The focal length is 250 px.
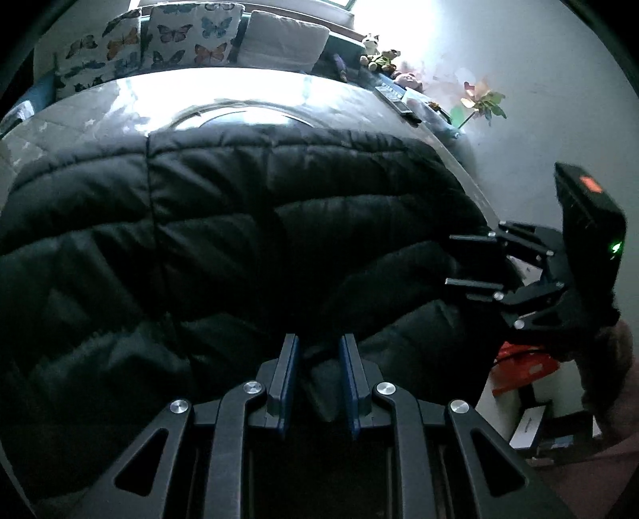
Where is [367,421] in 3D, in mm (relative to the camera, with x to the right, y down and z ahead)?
(15, 46, 67)

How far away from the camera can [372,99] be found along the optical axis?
615 millimetres

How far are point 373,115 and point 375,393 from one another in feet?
2.227

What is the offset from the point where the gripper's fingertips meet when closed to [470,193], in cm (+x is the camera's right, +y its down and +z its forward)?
(40.6, -25.6, 40.9)

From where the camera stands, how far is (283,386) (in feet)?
0.262

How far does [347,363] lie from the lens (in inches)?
3.74

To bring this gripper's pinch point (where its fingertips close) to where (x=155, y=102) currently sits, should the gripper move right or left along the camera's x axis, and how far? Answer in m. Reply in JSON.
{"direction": "left", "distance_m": 0.306}

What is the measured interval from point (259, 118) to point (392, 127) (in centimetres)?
37.6

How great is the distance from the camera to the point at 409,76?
1404mm

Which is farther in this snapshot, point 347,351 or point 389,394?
point 347,351

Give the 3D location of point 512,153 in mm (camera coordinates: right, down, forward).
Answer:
(1245, -790, 1059)

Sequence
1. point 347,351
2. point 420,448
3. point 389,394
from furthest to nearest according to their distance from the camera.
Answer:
point 347,351, point 389,394, point 420,448

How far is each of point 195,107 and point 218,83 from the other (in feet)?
0.452

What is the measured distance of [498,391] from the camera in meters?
1.202

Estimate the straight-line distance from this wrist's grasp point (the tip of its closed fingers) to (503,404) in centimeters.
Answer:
189.3

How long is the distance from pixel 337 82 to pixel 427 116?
3.470 ft

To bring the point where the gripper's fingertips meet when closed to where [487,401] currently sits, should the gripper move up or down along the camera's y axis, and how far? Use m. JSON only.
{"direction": "down", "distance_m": 0.787}

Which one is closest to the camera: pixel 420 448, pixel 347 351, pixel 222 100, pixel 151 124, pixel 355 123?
pixel 420 448

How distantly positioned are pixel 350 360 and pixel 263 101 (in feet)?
1.660

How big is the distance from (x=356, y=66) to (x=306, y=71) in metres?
0.546

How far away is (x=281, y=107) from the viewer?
405 millimetres

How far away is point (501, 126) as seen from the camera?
1.055 m

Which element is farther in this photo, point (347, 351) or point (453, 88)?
point (453, 88)

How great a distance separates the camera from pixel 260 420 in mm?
66

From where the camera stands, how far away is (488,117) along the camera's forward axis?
3.540 feet

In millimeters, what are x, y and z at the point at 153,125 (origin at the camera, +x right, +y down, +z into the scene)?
(-266, -242, 272)
